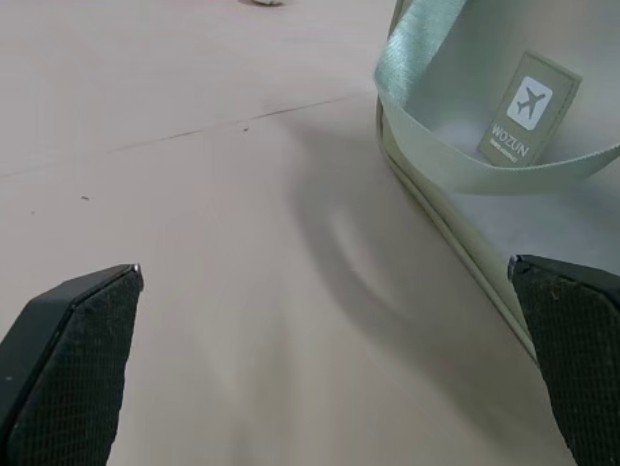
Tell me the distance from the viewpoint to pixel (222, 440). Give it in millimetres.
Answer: I'd estimate 173 mm.
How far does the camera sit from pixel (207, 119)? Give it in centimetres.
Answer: About 36.0 cm from the camera.
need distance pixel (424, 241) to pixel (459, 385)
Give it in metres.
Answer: About 0.089 m.
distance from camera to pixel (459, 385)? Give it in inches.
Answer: That's 8.3 in.
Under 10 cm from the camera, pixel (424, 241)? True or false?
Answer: False
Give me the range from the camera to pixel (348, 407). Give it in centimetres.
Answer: The camera is 19.4 cm from pixel (348, 407).
